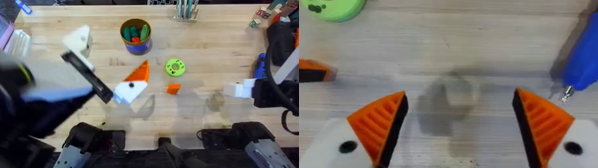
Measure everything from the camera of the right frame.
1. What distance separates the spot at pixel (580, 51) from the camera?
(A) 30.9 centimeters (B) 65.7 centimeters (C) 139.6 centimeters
A
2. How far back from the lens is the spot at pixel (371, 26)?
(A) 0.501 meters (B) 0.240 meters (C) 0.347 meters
C
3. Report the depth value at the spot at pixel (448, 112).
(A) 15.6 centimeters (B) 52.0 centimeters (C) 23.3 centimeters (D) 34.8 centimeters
D
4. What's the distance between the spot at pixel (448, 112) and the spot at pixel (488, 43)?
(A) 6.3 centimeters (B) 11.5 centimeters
B
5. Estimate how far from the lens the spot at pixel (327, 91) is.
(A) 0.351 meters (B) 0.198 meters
A
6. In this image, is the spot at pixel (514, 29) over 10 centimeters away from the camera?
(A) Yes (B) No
A
